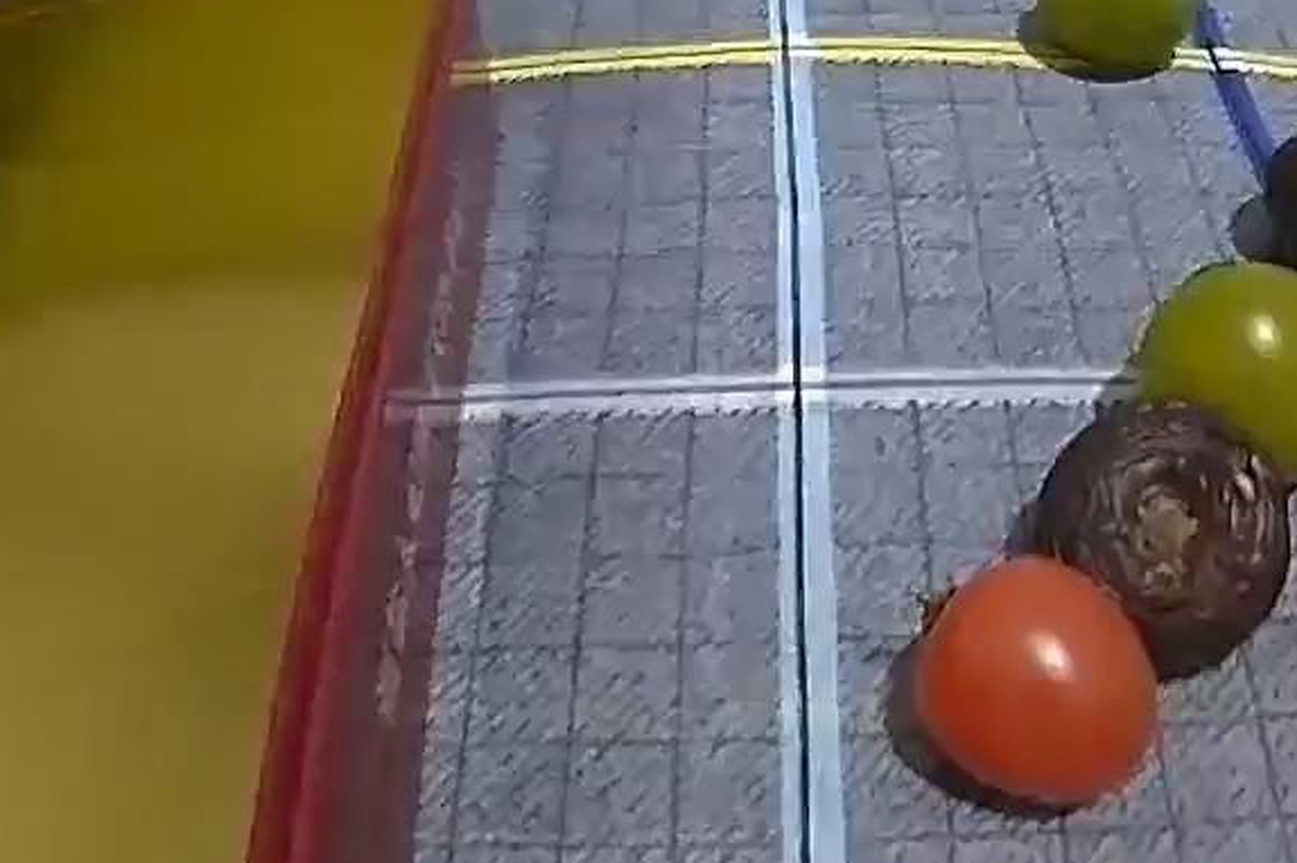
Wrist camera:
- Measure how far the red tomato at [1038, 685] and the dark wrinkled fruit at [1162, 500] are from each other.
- About 0.040m.
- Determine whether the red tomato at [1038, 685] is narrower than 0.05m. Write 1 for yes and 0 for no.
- 1
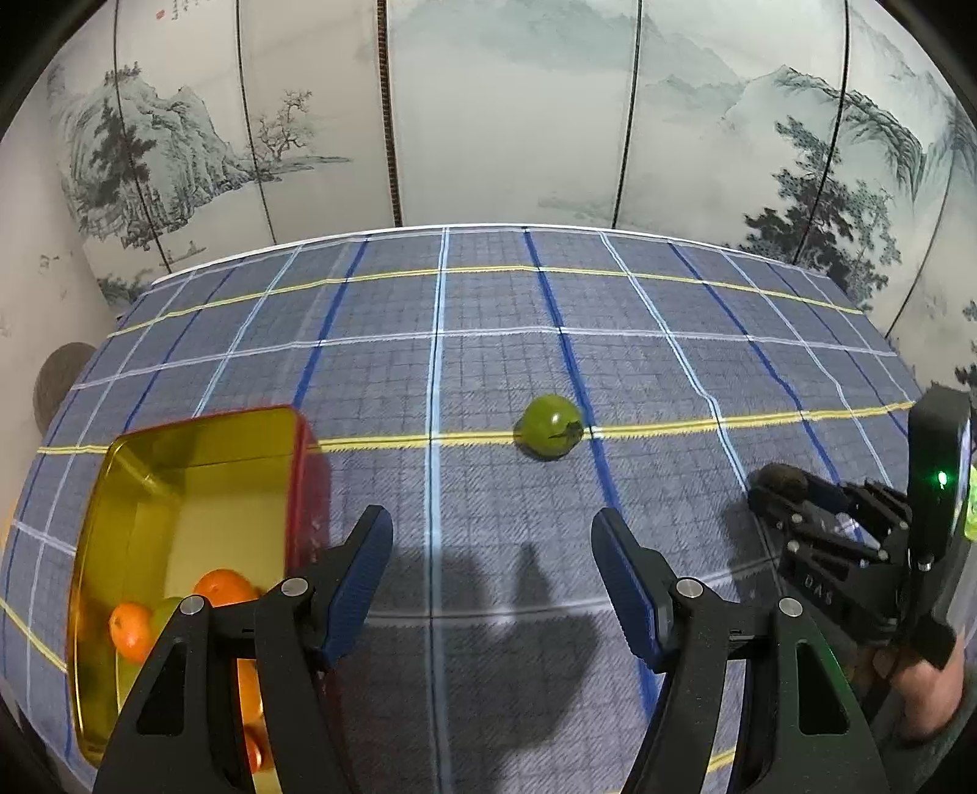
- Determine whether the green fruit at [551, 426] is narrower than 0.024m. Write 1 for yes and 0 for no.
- 0
